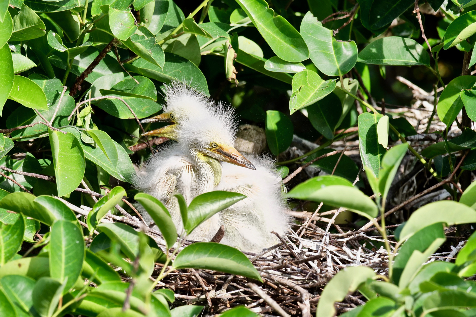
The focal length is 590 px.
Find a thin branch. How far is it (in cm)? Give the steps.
Location: (91, 67)
Edges: (69, 119), (115, 38)
Span in pixels = √((115 - 69)² + (119 - 38)²) = 93 px
Real span ≈ 8.1 cm
Depth = focal length × real span / span in pixels = 590 × 8.1 / 93 = 51.4 cm
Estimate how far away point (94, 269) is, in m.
0.37
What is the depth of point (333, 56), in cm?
52.0
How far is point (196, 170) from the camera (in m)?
0.58
